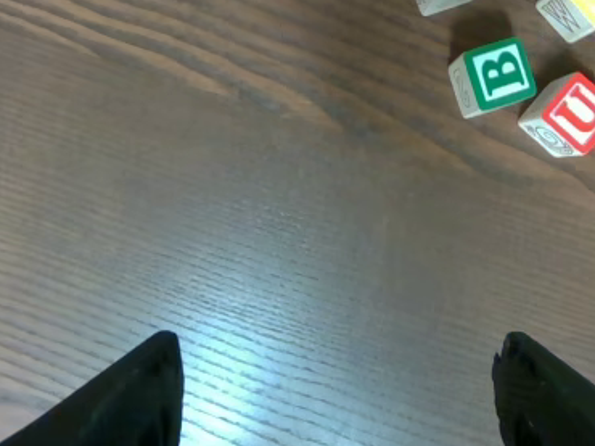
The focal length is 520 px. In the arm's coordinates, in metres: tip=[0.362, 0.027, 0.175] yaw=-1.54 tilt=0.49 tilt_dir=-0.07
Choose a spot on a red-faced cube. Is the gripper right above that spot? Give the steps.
Red-faced cube: at (573, 113)
Where the gripper would land: (314, 251)
Gap right in the image ≈ 0.123 m
Gap up in the image ≈ 0.071 m
Image right, in the arm's axes = (cos(yaw), sin(yaw)) = (cos(-1.54), sin(-1.54)) = (0.031, -1.000)
Image up, in the arm's axes = (-sin(yaw), cos(yaw)) = (1.000, 0.031)
Move = gap right * image right + gap up * image up = 0.123 * (0.031, -1.000) + 0.071 * (1.000, 0.031) = (0.075, -0.121) m
New position = tip + move = (0.362, 0.027) + (0.075, -0.121) = (0.437, -0.094) m
Distance to move = sqrt(0.075^2 + (-0.121)^2) = 0.142 m
Lined up (within 0.02 m)? 0.142 >= 0.02, so no
